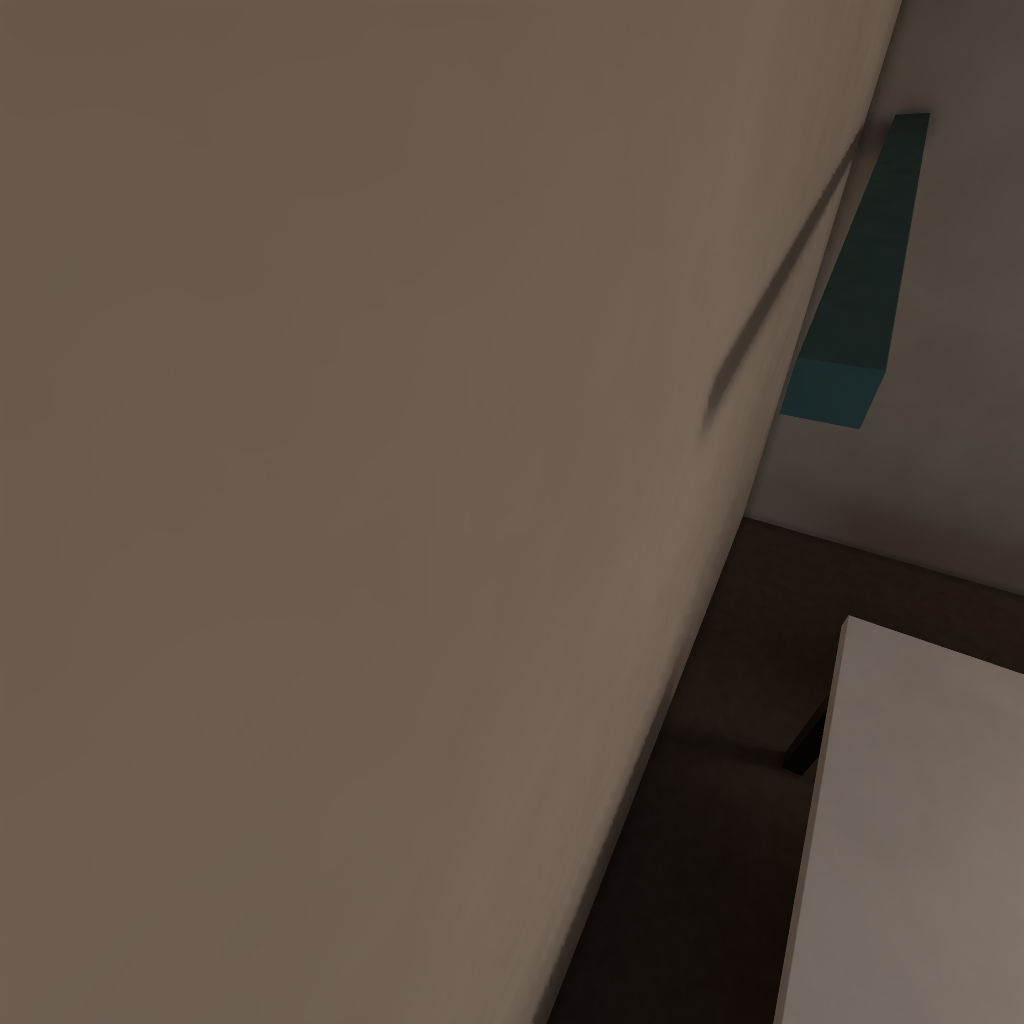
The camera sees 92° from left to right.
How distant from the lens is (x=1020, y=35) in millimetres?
1194

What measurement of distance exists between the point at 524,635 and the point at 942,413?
2.212m

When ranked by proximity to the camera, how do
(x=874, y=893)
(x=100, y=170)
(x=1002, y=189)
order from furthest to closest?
(x=1002, y=189) > (x=874, y=893) > (x=100, y=170)

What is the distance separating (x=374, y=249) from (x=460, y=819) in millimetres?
271

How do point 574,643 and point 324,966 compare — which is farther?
point 574,643

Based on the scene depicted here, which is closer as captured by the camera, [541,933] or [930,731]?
[541,933]

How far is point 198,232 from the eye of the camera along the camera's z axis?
0.256ft

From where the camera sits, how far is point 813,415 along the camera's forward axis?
0.547m

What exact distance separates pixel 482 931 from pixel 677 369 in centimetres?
45.9

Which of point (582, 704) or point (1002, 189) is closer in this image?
point (582, 704)

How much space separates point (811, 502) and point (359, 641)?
2573 millimetres

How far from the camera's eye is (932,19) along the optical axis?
1246 millimetres

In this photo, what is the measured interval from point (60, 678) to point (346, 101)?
4.45 inches

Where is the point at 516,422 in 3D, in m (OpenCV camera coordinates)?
(0.002, -0.034, 0.185)

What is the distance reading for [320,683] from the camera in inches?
5.31

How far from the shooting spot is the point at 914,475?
1.969 meters

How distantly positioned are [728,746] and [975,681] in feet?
2.736

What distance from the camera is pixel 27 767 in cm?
8.0

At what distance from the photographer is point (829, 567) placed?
88.70 inches

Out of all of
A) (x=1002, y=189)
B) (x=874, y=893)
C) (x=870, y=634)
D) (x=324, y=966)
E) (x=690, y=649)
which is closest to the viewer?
(x=324, y=966)

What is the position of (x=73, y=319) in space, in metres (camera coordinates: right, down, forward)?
(-0.061, -0.027, 0.068)

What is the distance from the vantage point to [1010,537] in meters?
1.930

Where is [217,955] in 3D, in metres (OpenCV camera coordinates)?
(-0.079, 0.119, 0.132)
